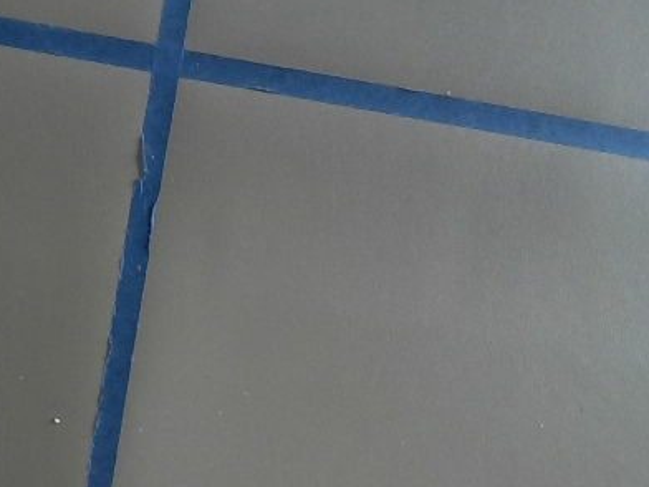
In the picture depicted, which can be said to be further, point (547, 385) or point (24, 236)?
point (547, 385)

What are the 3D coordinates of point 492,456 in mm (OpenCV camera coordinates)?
(66, 84, 303)

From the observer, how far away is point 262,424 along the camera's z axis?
29.3cm

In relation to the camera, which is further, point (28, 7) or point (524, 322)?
point (524, 322)

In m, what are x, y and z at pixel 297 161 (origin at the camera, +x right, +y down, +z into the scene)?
(-0.010, -0.031, 0.290)

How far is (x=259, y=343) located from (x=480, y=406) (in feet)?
0.296

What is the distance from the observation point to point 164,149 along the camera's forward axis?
0.285 m

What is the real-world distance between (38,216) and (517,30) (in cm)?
19.1

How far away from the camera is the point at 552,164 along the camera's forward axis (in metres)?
0.301

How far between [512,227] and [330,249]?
0.229 ft

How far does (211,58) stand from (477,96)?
100 mm

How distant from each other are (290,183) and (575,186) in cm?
10.8

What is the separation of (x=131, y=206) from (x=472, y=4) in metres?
0.147

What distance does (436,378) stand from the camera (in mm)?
299

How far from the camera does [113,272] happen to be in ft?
0.932

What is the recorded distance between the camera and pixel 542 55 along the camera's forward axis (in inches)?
11.77

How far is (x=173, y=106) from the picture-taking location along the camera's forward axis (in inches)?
11.21

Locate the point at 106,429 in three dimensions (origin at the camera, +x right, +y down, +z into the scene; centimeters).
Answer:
(-8.4, 7.2, 28.5)

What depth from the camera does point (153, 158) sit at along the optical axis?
285mm

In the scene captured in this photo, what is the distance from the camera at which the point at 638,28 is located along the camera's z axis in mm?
302
